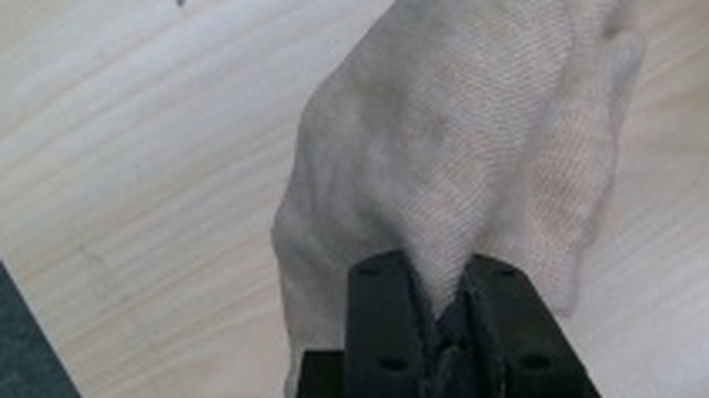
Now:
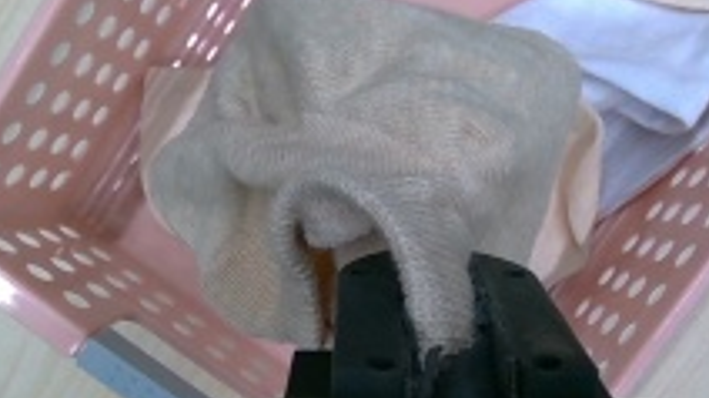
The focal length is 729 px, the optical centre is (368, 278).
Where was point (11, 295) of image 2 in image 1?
out of view
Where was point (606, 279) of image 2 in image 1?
out of view
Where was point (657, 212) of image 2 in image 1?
out of view
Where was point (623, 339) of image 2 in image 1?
out of view
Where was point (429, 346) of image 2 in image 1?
moved
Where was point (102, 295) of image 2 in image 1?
out of view
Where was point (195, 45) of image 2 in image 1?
out of view
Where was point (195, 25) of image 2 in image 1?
out of view
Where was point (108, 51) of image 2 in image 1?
out of view
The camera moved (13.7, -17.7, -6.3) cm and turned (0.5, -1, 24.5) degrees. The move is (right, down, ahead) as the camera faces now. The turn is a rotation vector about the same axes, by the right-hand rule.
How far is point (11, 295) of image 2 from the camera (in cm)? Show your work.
Same point in image 1: out of view, so can't triangulate
Depth by eye ~ 22.4 cm
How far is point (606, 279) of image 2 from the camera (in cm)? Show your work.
Same point in image 1: out of view, so can't triangulate
Depth by eye ~ 27.5 cm
